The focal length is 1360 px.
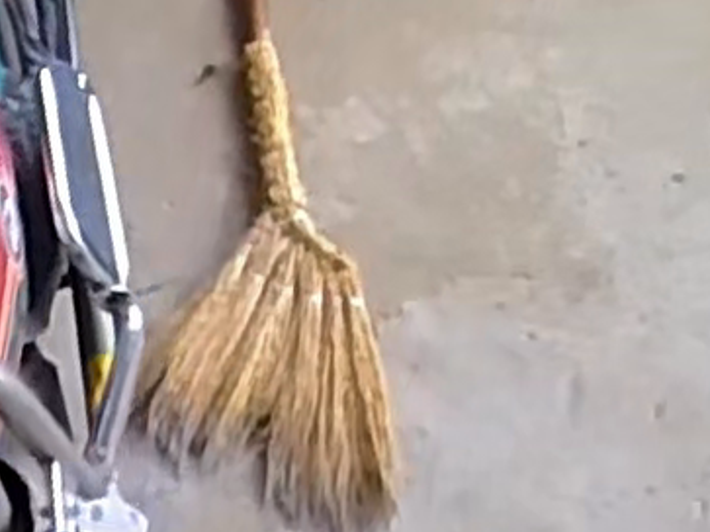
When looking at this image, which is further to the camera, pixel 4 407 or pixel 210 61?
pixel 210 61

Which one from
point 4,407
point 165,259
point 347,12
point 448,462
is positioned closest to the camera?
point 4,407

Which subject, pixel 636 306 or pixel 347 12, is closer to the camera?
pixel 636 306

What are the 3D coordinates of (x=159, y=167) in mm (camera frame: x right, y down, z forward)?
(-274, -139, 1896)

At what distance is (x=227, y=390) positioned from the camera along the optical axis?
5.323 feet

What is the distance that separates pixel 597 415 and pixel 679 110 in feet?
1.712

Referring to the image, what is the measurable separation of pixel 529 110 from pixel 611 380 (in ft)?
1.435

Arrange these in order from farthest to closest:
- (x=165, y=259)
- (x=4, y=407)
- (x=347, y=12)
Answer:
1. (x=347, y=12)
2. (x=165, y=259)
3. (x=4, y=407)

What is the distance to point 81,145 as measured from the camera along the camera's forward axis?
1.267m

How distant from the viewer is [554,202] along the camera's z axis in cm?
184.3

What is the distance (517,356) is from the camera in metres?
1.711

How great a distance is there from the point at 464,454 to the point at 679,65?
70.5cm

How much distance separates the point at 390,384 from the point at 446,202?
1.019ft

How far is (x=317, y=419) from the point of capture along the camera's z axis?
160.3 cm

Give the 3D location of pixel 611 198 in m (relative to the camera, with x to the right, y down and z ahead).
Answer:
(0.338, -0.090, 1.850)

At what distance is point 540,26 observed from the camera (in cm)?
207.4

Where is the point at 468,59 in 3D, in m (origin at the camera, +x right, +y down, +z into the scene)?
(0.166, -0.304, 2.021)

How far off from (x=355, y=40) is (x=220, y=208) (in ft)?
1.655

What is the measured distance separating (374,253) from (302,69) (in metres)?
0.431

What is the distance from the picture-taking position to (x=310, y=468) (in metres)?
1.572

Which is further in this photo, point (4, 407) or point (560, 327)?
point (560, 327)

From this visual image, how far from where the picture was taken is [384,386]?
162.9cm

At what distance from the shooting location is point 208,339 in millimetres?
1655
